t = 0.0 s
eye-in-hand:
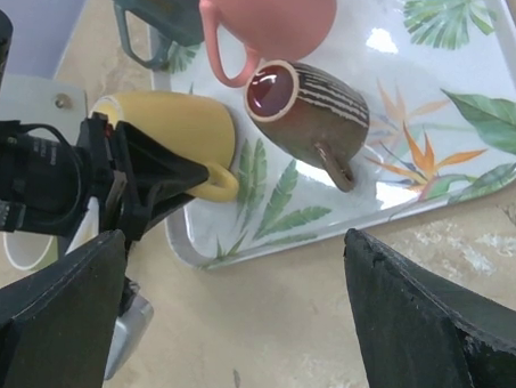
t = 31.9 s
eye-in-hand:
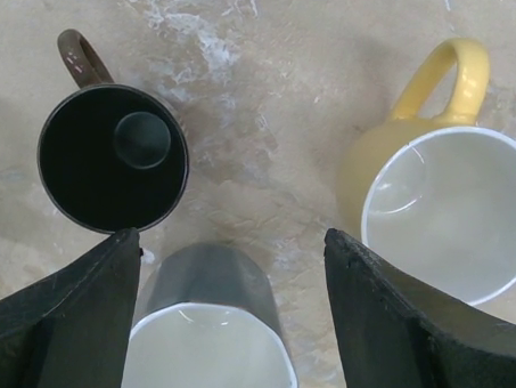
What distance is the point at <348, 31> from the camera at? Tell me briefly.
Roughly 29.1 cm.
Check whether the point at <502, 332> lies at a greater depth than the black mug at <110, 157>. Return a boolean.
false
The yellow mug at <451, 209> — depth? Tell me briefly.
About 27.5 cm from the camera.
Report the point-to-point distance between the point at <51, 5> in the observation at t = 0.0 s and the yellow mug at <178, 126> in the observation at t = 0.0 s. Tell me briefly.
Around 42.0 cm, point to point.
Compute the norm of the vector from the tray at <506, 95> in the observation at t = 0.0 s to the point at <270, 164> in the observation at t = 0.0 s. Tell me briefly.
The distance is about 17.8 cm.
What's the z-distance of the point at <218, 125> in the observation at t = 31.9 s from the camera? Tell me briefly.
The depth is 29.9 cm.
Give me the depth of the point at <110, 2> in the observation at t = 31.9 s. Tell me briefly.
I'd estimate 28.0 cm.
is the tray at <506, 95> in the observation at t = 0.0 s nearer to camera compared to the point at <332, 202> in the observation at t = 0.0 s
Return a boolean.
true
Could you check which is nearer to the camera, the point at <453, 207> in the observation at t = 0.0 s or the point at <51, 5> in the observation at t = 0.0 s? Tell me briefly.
Closer: the point at <453, 207> in the observation at t = 0.0 s
